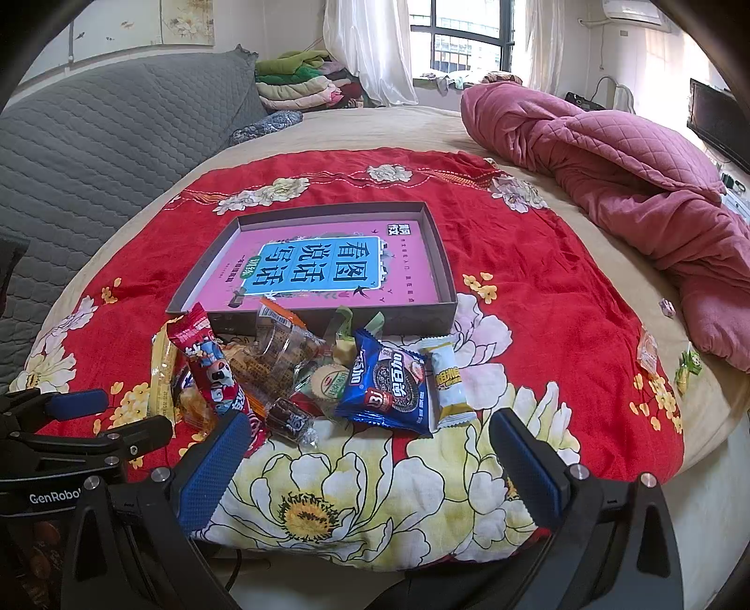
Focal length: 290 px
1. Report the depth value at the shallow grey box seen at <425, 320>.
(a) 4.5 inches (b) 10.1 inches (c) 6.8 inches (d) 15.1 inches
b
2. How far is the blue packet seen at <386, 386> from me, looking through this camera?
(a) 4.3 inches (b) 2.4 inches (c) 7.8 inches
c
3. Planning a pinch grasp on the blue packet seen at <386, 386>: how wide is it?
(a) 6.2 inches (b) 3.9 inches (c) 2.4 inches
c
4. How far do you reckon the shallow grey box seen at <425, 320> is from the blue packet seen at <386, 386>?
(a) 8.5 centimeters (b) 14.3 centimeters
a
